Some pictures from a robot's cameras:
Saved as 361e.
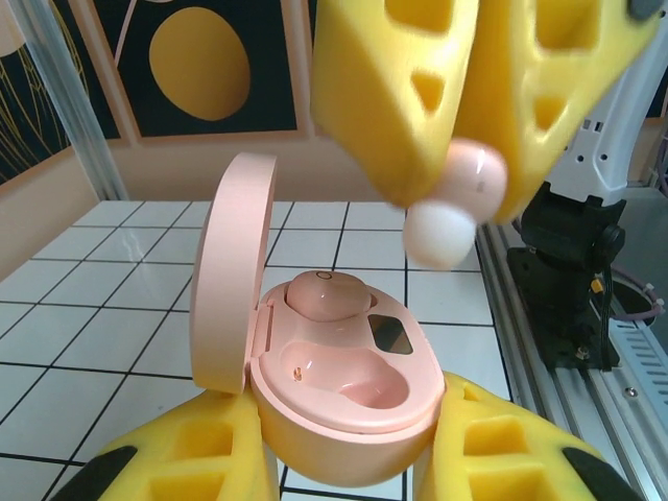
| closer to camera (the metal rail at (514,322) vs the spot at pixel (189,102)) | the metal rail at (514,322) |
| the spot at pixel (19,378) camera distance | 0.457 m |
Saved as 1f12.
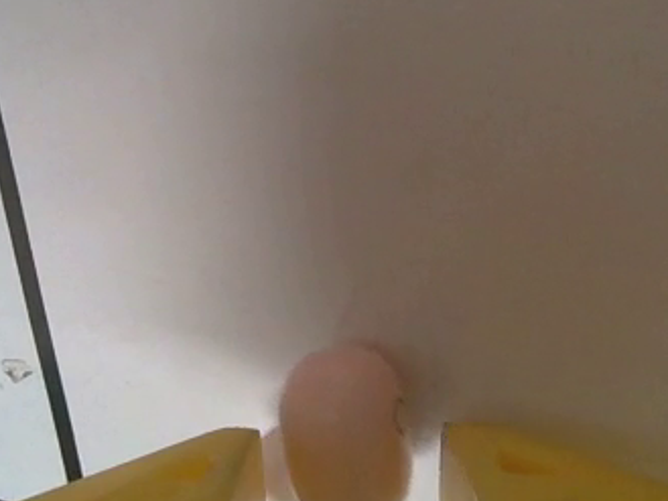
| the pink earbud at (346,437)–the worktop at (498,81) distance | 0.044 m |
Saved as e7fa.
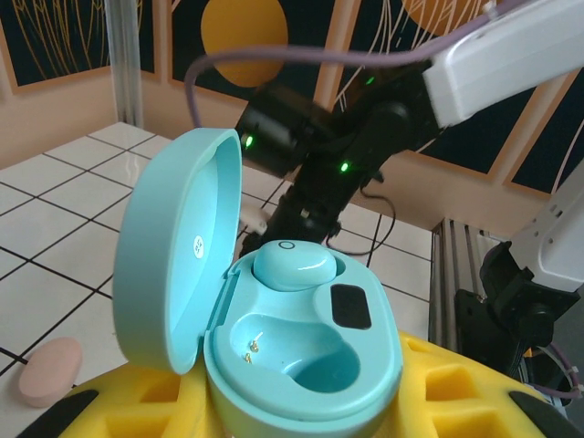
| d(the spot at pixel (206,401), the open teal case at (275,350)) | 0.018 m |
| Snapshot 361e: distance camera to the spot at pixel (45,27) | 0.678 m |
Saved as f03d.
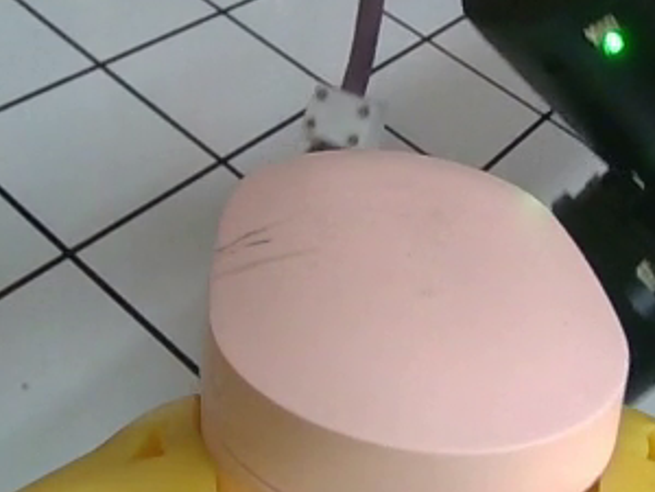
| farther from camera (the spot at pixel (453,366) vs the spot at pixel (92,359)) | the spot at pixel (92,359) |
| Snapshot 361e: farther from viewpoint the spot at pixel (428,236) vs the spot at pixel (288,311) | the spot at pixel (288,311) |
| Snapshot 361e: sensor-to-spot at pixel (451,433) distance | 0.066 m |
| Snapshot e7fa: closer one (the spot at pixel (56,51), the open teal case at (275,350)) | the open teal case at (275,350) |
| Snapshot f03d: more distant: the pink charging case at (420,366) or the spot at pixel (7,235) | the spot at pixel (7,235) |
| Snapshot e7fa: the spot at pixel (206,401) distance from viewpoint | 0.062 m |
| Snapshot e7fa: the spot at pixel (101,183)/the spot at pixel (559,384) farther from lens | the spot at pixel (101,183) |
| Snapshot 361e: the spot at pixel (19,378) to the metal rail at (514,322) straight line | 0.560 m |
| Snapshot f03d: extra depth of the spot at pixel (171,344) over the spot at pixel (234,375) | 0.315 m |
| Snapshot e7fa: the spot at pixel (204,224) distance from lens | 0.094 m |
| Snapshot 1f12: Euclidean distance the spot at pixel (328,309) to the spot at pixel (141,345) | 0.033 m |
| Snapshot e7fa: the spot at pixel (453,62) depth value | 0.253 m |
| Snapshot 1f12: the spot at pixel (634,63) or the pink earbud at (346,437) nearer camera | the spot at pixel (634,63) |
